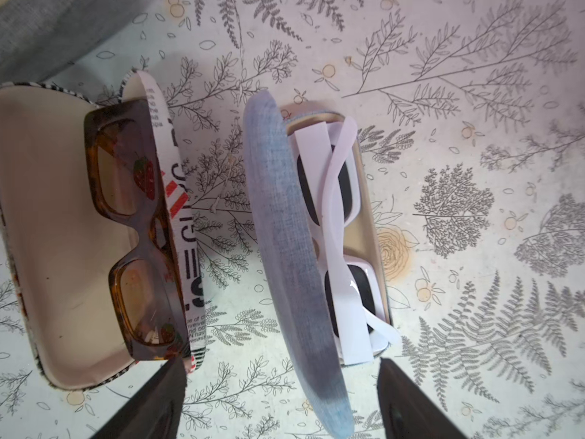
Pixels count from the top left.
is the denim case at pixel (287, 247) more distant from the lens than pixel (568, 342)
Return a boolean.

False

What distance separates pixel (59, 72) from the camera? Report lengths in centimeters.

16.0 cm.

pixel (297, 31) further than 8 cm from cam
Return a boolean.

True

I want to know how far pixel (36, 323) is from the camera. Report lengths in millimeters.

122 mm.

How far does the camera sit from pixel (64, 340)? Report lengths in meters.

0.131 m.

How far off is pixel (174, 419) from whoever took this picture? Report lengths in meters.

0.080 m.

